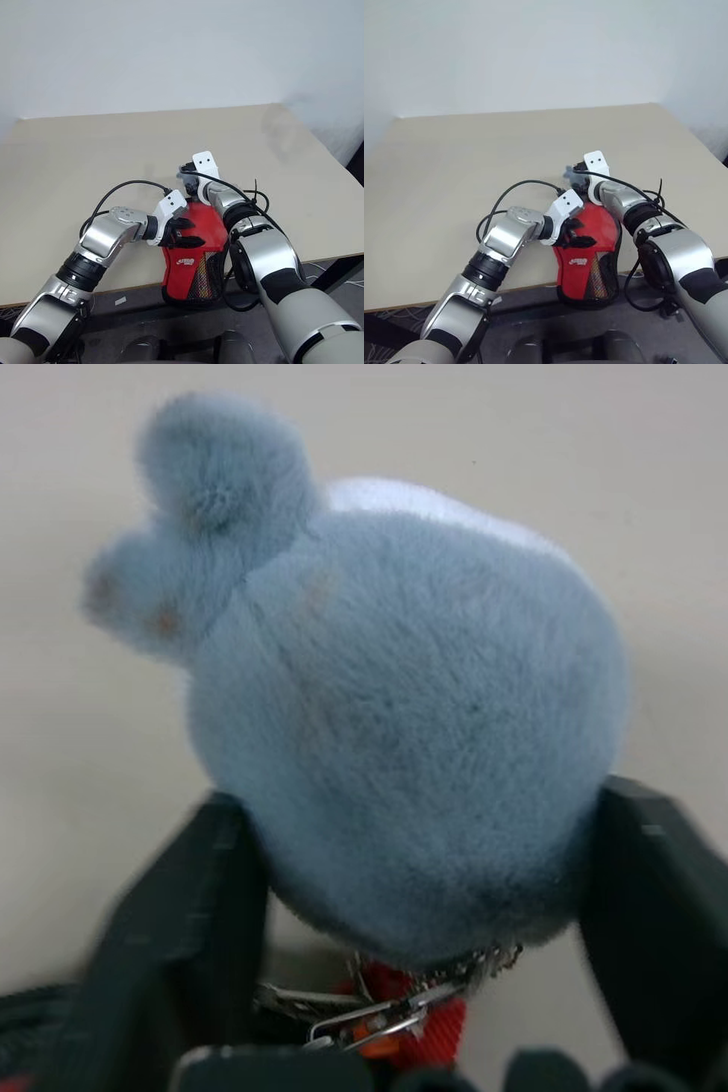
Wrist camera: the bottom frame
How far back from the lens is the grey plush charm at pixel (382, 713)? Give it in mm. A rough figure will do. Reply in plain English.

From the lens, the grey plush charm at pixel (382, 713) is about 72 mm away.

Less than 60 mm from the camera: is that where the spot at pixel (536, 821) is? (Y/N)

N

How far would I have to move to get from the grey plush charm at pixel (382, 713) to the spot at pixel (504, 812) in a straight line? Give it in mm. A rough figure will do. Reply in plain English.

The grey plush charm at pixel (382, 713) and the spot at pixel (504, 812) are 20 mm apart.

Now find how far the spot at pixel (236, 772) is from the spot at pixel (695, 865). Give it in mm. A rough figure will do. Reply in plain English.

Straight-line distance, the spot at pixel (695, 865) to the spot at pixel (236, 772): 58 mm.

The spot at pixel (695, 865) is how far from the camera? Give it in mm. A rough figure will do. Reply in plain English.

From the lens, the spot at pixel (695, 865) is about 71 mm away.

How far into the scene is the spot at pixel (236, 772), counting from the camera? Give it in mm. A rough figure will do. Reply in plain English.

The camera depth at the spot at pixel (236, 772) is 81 mm.

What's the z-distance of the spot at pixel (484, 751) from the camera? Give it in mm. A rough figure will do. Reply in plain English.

The camera is separated from the spot at pixel (484, 751) by 73 mm.

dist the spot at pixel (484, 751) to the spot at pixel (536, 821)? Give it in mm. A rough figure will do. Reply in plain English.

A string stretched from the spot at pixel (484, 751) to the spot at pixel (536, 821) would measure 12 mm.

